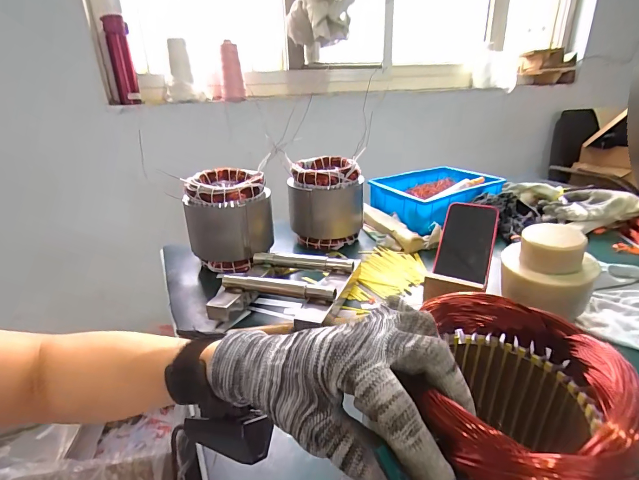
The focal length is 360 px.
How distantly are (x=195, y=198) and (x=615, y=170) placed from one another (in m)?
1.694

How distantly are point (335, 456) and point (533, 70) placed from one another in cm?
193.3

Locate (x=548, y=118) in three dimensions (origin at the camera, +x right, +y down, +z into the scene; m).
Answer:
(1.070, -0.568, 1.679)

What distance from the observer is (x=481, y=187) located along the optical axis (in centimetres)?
82.0

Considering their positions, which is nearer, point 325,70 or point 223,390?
point 223,390

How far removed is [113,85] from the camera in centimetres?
98.8

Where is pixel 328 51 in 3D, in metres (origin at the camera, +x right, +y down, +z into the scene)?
(0.027, -0.600, 1.146)

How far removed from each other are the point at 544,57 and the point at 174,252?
1770mm

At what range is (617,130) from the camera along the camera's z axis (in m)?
1.427

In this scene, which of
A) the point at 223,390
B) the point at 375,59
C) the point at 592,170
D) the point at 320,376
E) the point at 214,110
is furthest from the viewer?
the point at 592,170

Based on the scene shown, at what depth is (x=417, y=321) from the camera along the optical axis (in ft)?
0.689

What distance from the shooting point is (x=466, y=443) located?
168 mm

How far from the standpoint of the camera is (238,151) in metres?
1.060

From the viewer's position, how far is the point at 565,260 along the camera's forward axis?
17.79 inches

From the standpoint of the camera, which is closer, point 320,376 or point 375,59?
point 320,376

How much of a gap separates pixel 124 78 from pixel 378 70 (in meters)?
0.842

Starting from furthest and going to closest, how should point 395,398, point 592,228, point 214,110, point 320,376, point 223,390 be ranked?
point 214,110
point 592,228
point 223,390
point 320,376
point 395,398

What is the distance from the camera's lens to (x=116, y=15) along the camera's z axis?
35.86 inches

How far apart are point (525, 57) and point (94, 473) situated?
6.650 feet

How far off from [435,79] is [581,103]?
0.794 meters

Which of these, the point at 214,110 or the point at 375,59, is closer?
the point at 214,110

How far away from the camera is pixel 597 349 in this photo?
215mm

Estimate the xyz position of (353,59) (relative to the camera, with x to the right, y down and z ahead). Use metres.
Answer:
(0.120, -0.644, 1.282)
